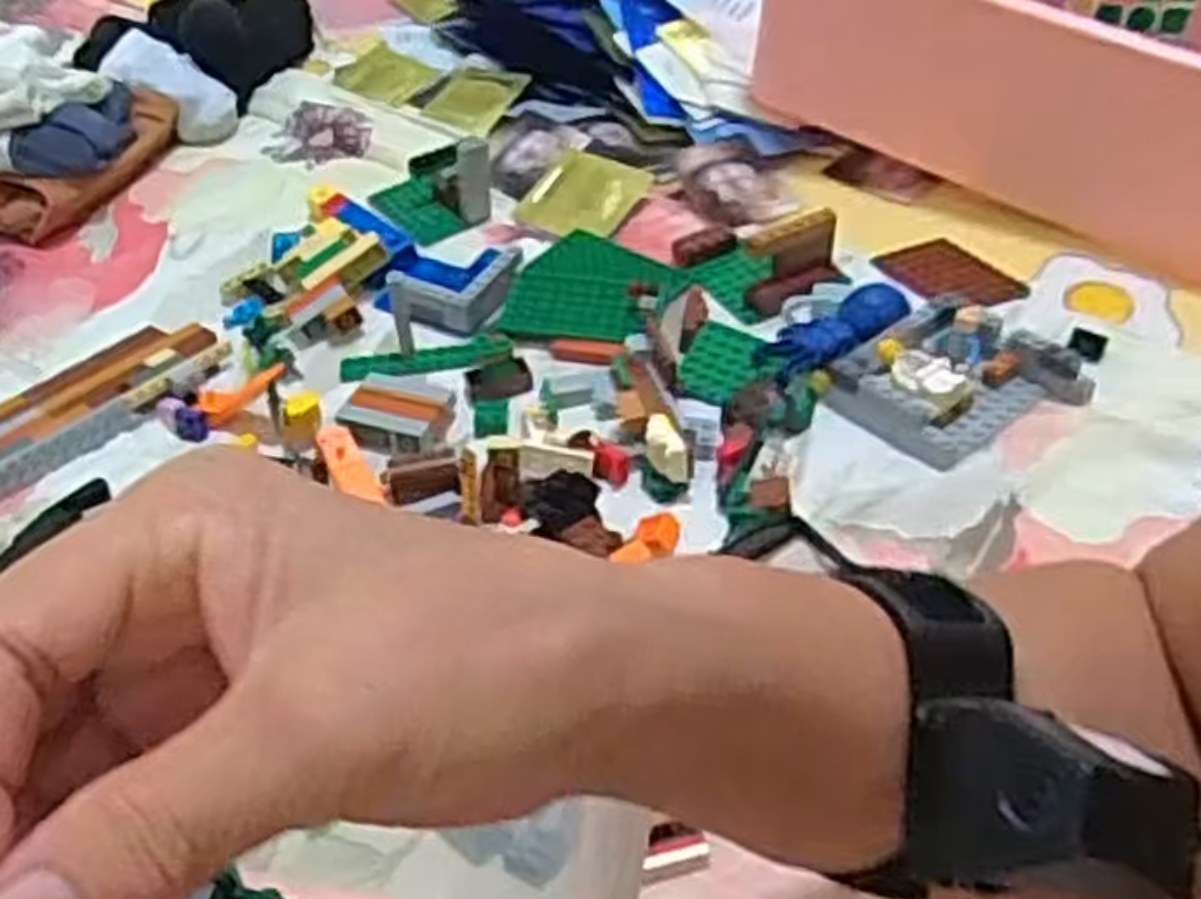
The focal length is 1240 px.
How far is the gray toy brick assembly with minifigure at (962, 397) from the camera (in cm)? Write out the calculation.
Edges: (823, 402), (1101, 342)
Physical size ≈ 12.6 cm
Size in the image = √((1101 - 823)² + (402 - 342)²) = 284 px
Depth = focal length · physical size / size in the image = 1240 · 12.6 / 284 = 55.0 cm
